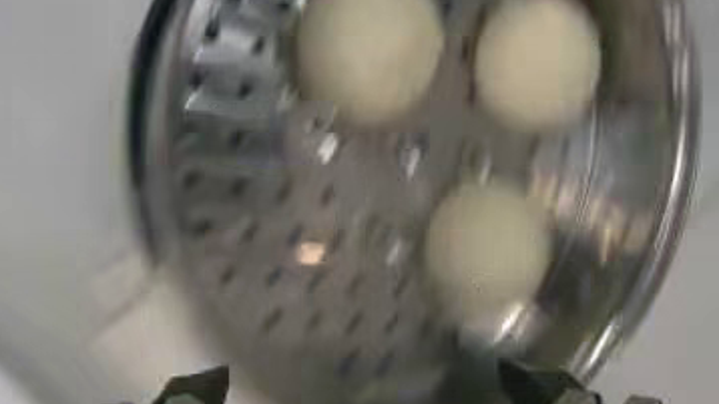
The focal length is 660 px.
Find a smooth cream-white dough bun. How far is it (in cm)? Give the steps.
Location: (370, 35)
Endpoints: (305, 12), (434, 68)
Apparent size = √((434 - 305)² + (68 - 12)²) = 141 px
Actual size ≈ 7.0 cm
Depth = focal length · actual size / apparent size = 660 · 7.0 / 141 = 32.8 cm
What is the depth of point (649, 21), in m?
0.357
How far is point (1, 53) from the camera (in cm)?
41.3
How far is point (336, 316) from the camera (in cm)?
37.1
